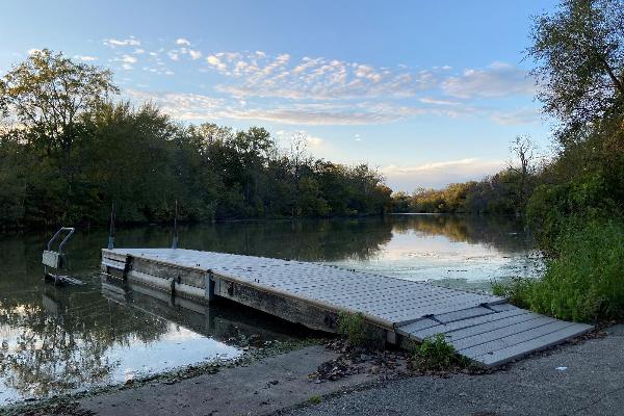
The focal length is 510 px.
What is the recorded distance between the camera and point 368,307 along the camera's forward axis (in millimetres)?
6973

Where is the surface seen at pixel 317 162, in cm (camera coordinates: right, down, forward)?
(88, -694, 7819)

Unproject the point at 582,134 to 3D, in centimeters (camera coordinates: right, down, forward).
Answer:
(676, -183, 1271)

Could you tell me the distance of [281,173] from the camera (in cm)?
7006

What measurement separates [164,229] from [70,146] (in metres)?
9.52

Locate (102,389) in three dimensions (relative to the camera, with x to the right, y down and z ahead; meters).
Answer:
(-2.21, 1.91, 5.38)

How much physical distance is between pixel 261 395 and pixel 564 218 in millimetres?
7549

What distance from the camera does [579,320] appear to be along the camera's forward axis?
6.61 metres

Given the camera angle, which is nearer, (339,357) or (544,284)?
(339,357)

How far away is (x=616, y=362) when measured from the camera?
192 inches

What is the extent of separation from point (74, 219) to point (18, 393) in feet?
113

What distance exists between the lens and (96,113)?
40.9m

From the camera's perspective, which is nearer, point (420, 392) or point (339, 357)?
point (420, 392)

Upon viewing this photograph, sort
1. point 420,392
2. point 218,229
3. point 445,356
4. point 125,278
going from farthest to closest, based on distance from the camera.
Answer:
1. point 218,229
2. point 125,278
3. point 445,356
4. point 420,392

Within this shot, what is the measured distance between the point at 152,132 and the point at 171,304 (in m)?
35.5

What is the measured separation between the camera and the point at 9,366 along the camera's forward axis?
21.6ft

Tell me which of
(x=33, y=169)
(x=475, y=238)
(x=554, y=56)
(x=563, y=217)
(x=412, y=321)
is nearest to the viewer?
(x=412, y=321)

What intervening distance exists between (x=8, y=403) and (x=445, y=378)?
443cm

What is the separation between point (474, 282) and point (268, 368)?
795 cm

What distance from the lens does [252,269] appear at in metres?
10.9

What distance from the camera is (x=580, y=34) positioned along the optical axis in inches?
447

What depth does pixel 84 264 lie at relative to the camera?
17219mm

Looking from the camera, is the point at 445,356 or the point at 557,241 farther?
the point at 557,241
